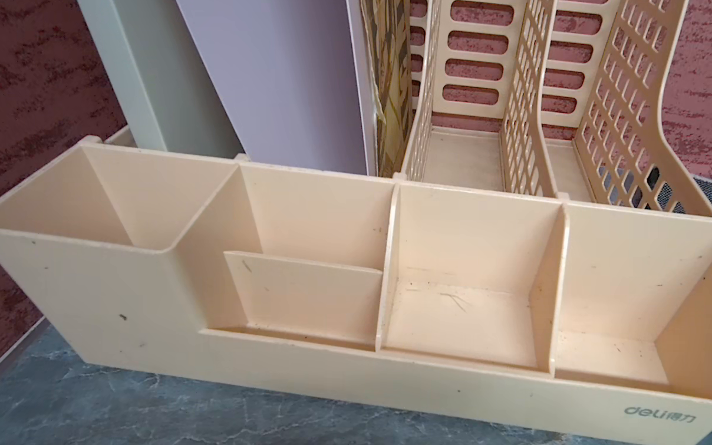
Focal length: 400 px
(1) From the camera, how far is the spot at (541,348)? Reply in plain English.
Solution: Along the camera's viewing axis, the spot at (541,348) is 0.175 m out.
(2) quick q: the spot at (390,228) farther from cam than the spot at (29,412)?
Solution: No.
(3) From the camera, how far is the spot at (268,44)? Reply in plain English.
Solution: The camera sees the spot at (268,44) at a depth of 0.202 m.
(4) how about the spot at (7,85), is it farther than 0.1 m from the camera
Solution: Yes.
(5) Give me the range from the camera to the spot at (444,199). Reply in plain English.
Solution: Relative to the camera, the spot at (444,199) sits at a depth of 0.188 m.
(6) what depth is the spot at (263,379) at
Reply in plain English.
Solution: The spot at (263,379) appears at a camera distance of 0.211 m.
